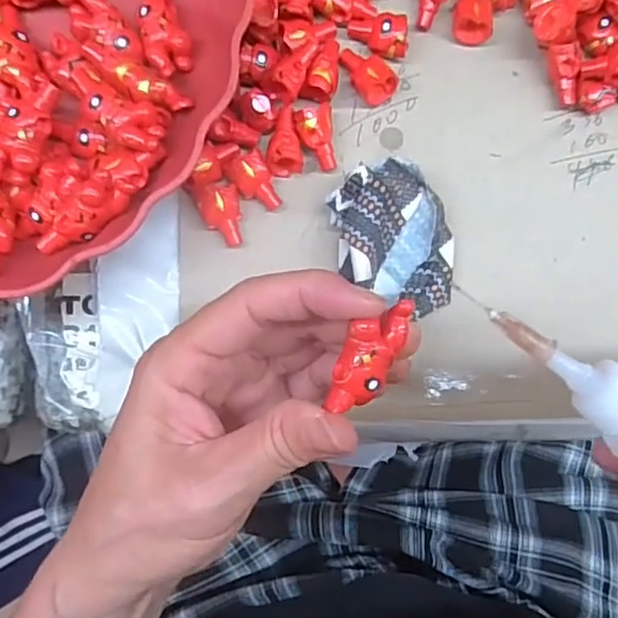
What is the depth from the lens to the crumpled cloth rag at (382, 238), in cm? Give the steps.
Opposite edges: (390, 157), (391, 303)
Physical size across the line of sight ≈ 5.9 cm
Size in pixels = √((391 − 390)² + (303 − 157)²) = 146 px
Focal length ≈ 630 px
Distance from the camera = focal length × physical size / size in pixels = 630 × 5.9 / 146 = 25.5 cm
